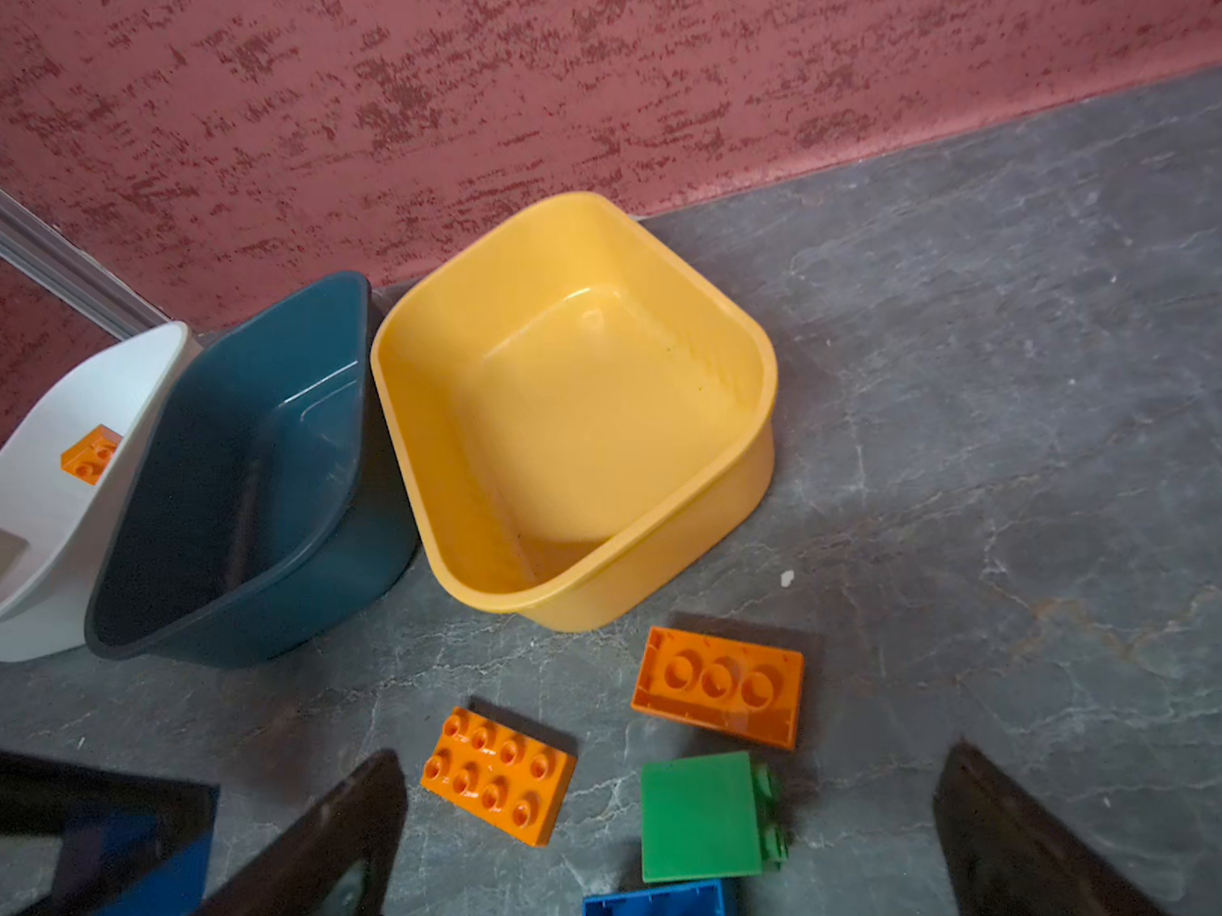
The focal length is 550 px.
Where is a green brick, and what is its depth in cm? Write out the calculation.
Location: (702, 815)
Edge pixels: (641, 821), (778, 811)
Apparent span = sqrt((778 - 641)^2 + (821 - 811)^2) = 137 px
True span ≈ 4.5 cm
Depth = focal length * true span / apparent span = 550 * 4.5 / 137 = 18.1 cm
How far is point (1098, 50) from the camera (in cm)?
33.6
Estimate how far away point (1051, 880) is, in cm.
6.5
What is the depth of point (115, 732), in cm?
32.3
